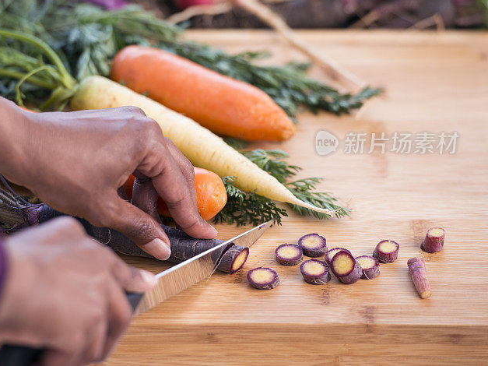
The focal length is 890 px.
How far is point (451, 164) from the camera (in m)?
0.577
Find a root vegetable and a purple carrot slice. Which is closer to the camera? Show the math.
Root vegetable: at (187, 139), depth: about 56.4 cm
Purple carrot slice: at (419, 276), depth: about 47.1 cm
Depths: 47.1 < 56.4
Closer: purple carrot slice
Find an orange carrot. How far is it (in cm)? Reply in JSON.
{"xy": [202, 93], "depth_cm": 61.2}
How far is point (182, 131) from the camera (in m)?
0.569
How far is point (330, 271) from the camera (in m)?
0.486
